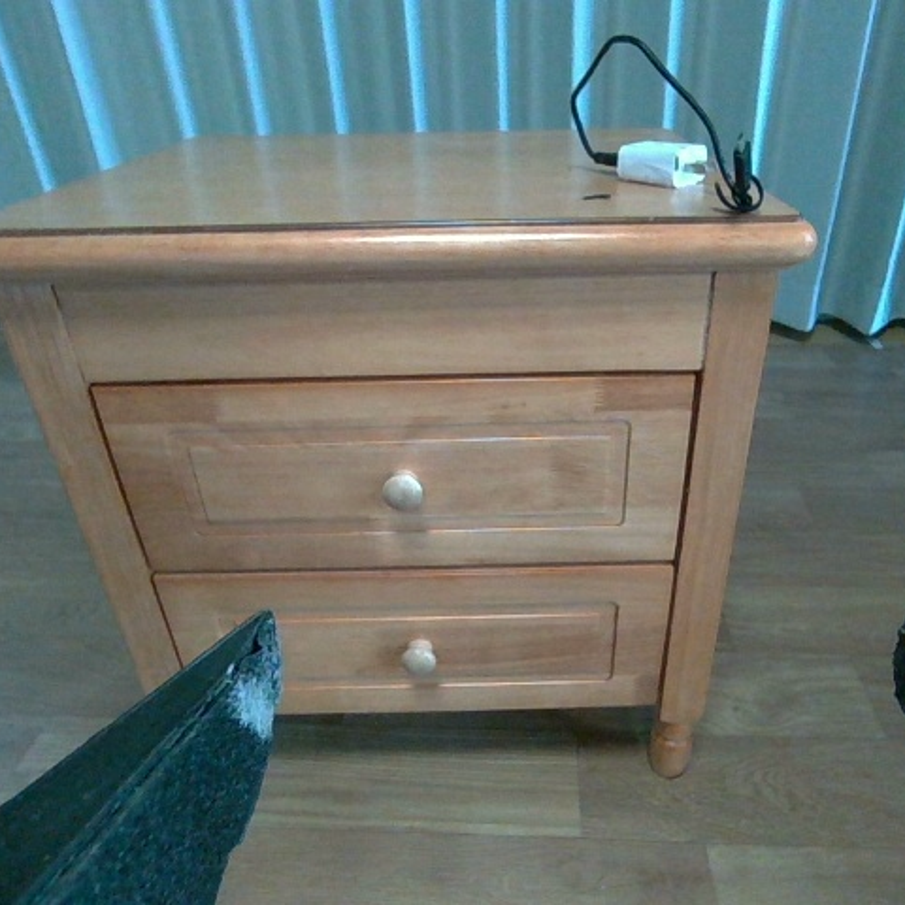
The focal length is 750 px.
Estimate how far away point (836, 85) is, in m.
1.368
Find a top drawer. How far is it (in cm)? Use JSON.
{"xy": [534, 325], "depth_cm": 43.6}
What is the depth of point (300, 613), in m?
0.550
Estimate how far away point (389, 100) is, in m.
1.399
